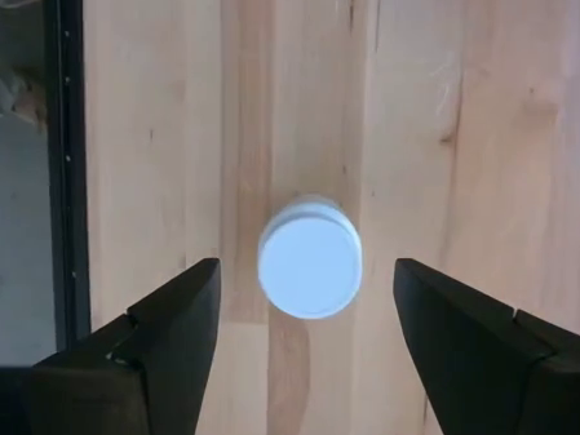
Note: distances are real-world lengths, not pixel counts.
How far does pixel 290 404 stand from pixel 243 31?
0.632 ft

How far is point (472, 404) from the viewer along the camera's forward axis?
2.98 inches

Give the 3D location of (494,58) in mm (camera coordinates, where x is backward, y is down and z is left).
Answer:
(-198, -75, -96)

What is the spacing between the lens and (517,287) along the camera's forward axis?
210 mm

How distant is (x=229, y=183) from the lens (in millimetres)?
212

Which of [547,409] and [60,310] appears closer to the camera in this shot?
[547,409]

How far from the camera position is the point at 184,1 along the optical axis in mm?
202

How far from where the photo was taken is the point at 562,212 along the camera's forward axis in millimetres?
204

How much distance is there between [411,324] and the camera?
0.098 meters

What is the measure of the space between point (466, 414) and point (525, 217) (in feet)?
0.512

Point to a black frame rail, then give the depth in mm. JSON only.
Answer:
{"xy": [66, 147], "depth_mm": 213}

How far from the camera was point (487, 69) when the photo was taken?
198mm

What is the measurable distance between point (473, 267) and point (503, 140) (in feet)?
0.208

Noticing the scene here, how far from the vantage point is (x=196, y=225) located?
21.5 cm

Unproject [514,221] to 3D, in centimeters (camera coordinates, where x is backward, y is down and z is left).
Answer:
(-20.6, 0.2, -10.9)

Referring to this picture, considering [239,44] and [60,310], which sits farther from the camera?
[60,310]

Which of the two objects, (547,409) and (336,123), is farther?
(336,123)

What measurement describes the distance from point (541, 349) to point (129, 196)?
196mm
